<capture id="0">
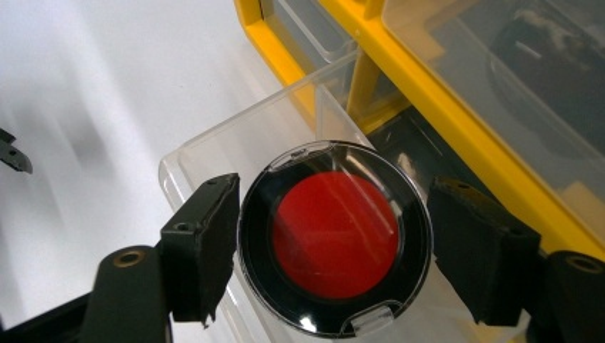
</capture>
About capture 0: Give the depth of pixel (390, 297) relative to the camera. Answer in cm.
7.7 centimeters, roughly.
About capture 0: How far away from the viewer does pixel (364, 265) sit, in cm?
Close to 8.0 centimeters.
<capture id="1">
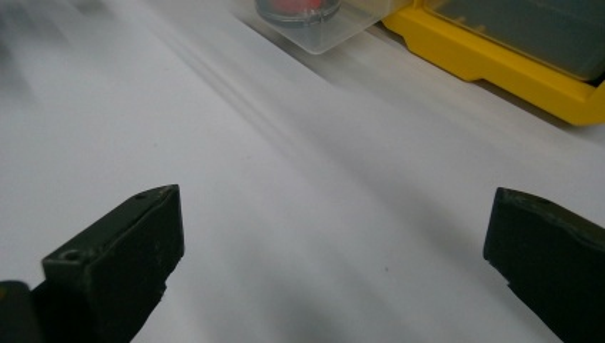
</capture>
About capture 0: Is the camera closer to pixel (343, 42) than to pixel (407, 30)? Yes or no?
no
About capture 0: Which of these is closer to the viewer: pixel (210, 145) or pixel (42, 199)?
I'd say pixel (210, 145).
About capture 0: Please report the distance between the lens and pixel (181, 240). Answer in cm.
Estimated at 6.4 centimeters.
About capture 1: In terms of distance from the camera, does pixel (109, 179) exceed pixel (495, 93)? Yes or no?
no
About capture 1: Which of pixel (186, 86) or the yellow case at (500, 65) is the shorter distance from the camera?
I'd say the yellow case at (500, 65).
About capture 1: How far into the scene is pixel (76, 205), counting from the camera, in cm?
It's roughly 16.5 centimeters from the lens.
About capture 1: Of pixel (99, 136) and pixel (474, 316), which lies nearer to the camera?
It looks like pixel (474, 316) is nearer.
